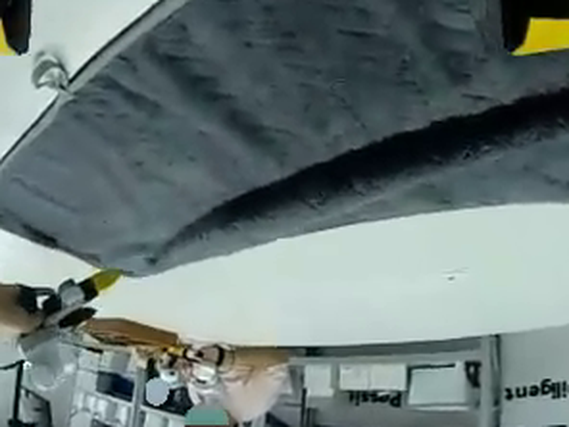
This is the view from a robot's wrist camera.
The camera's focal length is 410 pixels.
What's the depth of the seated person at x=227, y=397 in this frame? about 1627mm
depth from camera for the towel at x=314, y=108 about 252mm
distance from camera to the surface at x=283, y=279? about 635mm
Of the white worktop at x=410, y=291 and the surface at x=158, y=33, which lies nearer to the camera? the surface at x=158, y=33
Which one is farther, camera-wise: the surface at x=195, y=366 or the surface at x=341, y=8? the surface at x=195, y=366
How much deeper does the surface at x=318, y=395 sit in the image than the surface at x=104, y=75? about 2443mm
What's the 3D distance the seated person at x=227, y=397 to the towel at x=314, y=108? about 1645mm
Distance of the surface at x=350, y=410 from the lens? about 2839mm
